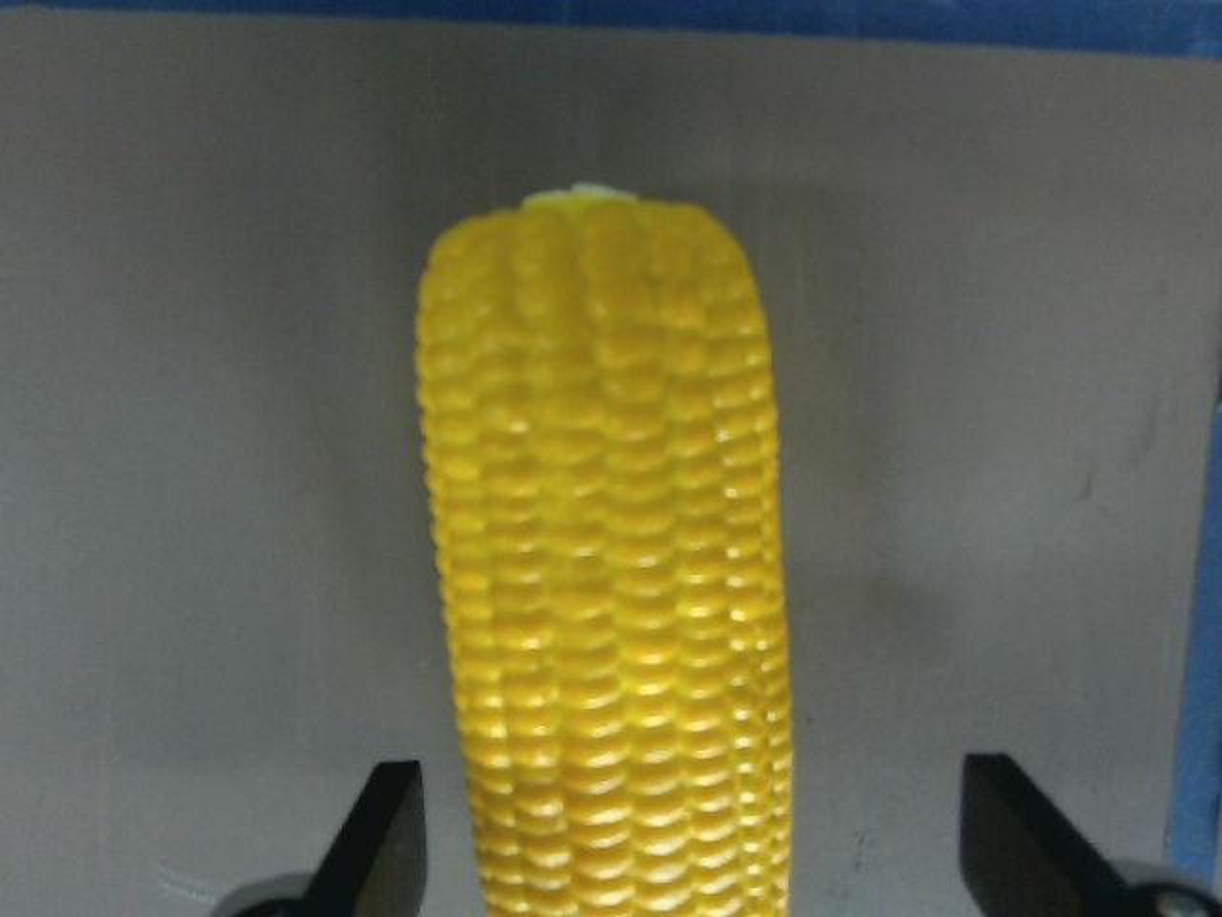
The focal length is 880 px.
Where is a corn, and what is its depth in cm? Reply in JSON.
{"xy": [596, 362], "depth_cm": 10.7}
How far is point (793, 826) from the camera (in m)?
0.162
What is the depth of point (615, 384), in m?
0.107
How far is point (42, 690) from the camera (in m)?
0.158
